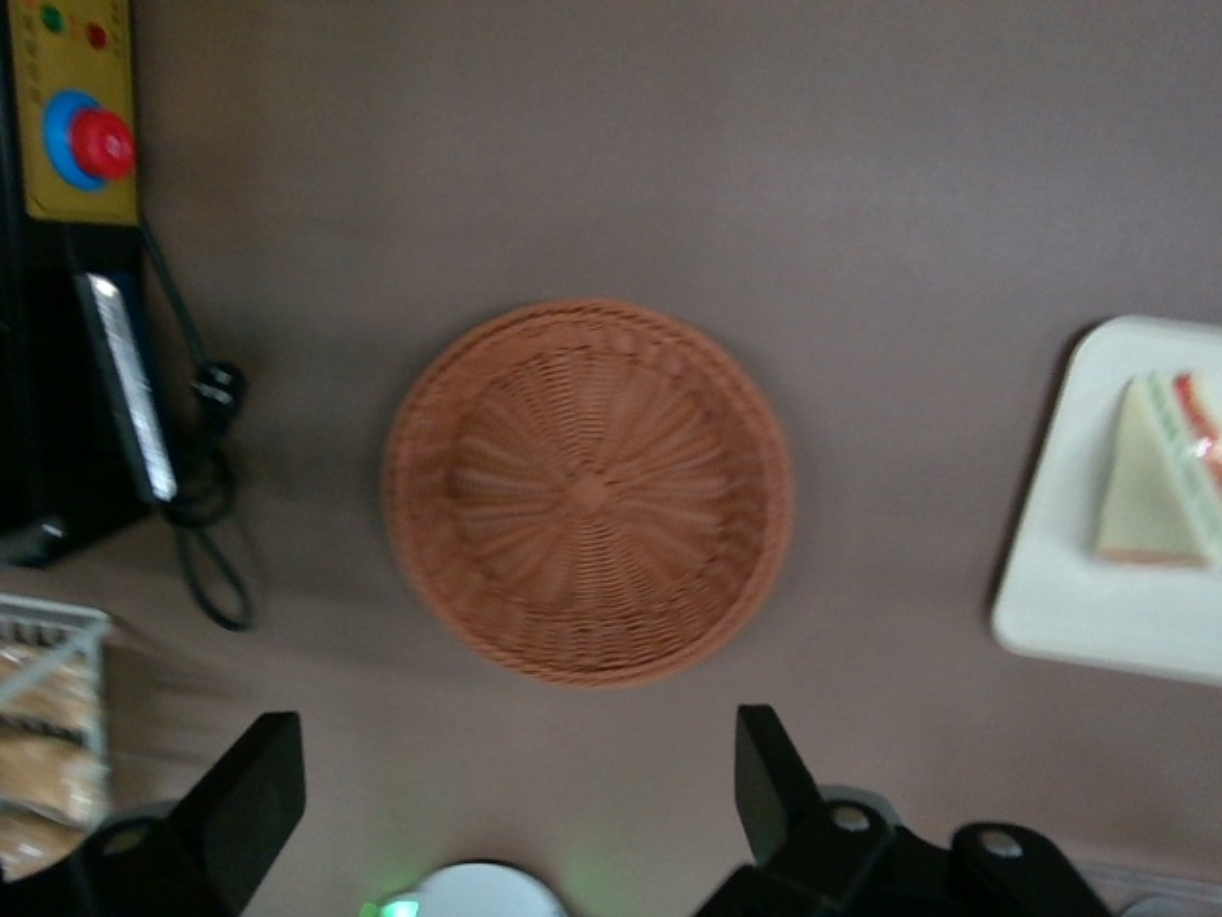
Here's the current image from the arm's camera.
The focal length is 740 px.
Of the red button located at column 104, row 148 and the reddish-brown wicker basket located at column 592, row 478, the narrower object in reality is the red button.
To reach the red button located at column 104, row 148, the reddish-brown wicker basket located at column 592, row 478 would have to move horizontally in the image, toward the left.
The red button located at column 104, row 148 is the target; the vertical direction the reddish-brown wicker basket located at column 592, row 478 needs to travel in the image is up.
